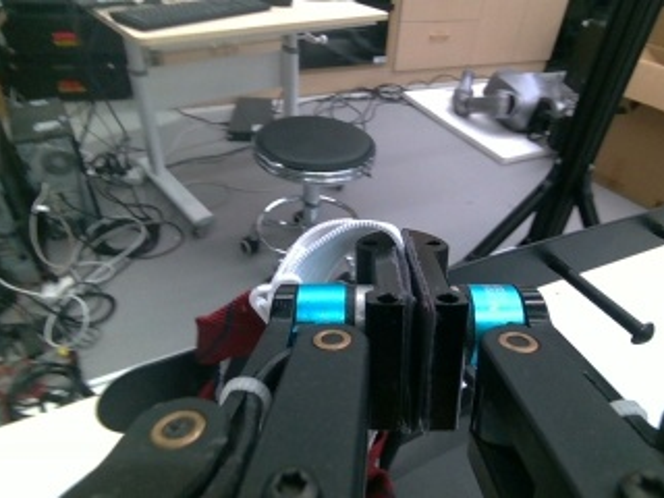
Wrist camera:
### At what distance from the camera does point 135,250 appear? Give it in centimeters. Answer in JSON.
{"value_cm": 144.8}

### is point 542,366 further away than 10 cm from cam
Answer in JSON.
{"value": false}

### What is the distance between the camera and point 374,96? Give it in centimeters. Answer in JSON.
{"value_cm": 270.3}

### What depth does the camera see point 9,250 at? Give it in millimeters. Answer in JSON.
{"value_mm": 1220}

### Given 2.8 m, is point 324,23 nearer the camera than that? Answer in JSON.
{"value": true}

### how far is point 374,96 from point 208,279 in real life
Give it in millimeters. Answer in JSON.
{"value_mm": 1781}

